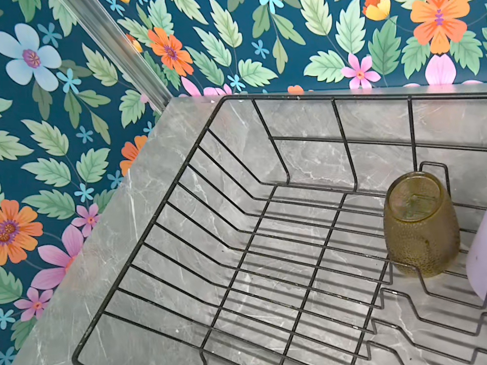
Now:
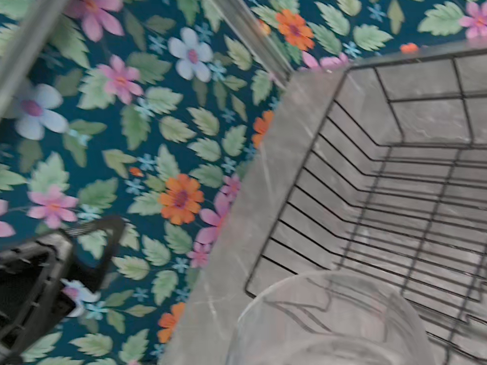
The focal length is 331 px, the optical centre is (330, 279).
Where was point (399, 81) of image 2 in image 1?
[283, 119]
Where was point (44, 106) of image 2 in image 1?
out of view
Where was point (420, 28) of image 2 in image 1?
[306, 72]
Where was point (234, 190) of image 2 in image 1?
[91, 223]
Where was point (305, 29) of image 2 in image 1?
[183, 53]
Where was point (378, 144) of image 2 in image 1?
[262, 182]
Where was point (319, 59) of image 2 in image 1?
[201, 88]
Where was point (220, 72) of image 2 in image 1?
[72, 83]
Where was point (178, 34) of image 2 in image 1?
[9, 29]
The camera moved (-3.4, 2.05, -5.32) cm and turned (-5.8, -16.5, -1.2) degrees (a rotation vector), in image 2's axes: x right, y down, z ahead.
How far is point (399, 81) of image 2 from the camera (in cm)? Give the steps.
In image 1: (283, 119)
Lens distortion: small, but non-square pixels can throw off triangulation
Depth by eye ≈ 57.1 cm
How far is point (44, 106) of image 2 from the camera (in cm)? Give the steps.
In image 1: out of view, so can't triangulate
Depth by eye ≈ 54.2 cm
